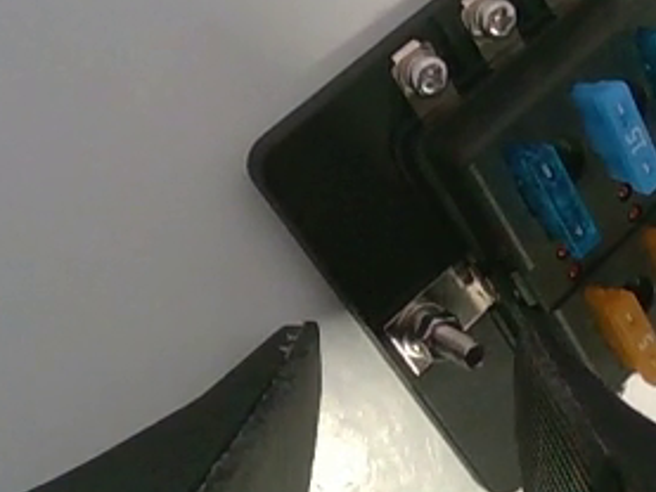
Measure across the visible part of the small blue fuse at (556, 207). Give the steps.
Physical span: about 2.0 cm
Endpoints: (524, 146), (583, 256)
Span in pixels = sqrt((583 - 524)^2 + (256 - 146)^2) = 125 px
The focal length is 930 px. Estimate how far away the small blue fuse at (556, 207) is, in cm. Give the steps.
Distance = focal length * physical span / span in pixels = 930 * 2.0 / 125 = 14.9 cm
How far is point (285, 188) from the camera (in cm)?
14.1
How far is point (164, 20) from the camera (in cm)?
13.1
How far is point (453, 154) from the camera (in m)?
0.140
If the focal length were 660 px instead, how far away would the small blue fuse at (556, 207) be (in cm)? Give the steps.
Distance = focal length * physical span / span in pixels = 660 * 2.0 / 125 = 10.6 cm
